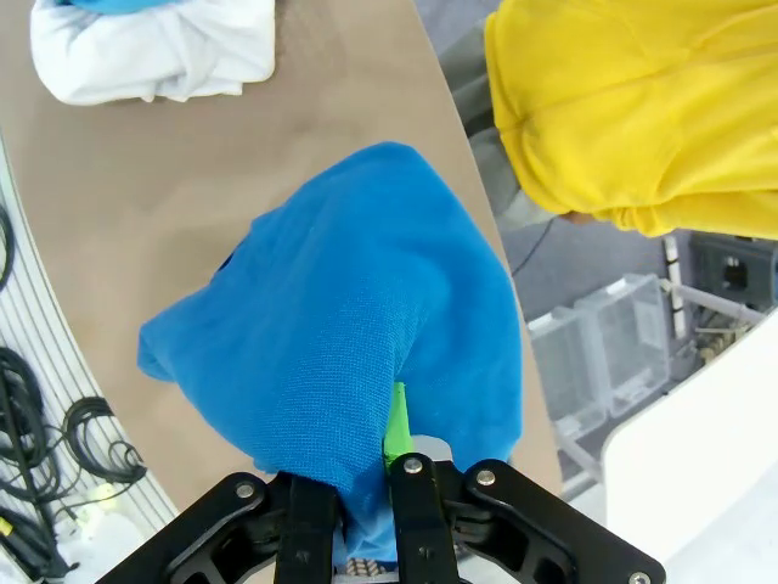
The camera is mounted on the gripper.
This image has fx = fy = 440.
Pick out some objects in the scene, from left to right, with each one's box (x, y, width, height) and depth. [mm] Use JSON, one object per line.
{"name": "black coiled cable", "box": [0, 348, 69, 230], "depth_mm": 596}
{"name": "white folded cloth", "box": [30, 0, 245, 106], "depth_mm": 376}
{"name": "black coiled cable", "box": [63, 397, 84, 87], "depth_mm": 683}
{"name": "clear plastic bin", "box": [528, 307, 80, 132], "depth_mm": 1749}
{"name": "clear plastic bin", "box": [575, 275, 95, 142], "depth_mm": 1721}

